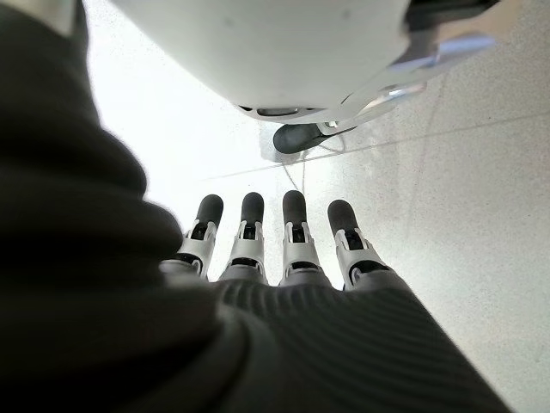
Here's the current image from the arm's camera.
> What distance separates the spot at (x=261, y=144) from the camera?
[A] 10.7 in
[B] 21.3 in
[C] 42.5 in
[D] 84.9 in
[B] 21.3 in
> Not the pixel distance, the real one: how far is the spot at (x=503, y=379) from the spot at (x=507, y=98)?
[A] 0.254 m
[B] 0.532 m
[B] 0.532 m
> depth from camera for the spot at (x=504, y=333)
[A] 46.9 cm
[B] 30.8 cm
[A] 46.9 cm
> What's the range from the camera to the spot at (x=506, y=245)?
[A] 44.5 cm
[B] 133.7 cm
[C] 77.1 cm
[A] 44.5 cm
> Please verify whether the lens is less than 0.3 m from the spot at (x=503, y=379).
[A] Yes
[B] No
[B] No
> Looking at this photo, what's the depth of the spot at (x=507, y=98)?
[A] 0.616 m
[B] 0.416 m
[B] 0.416 m
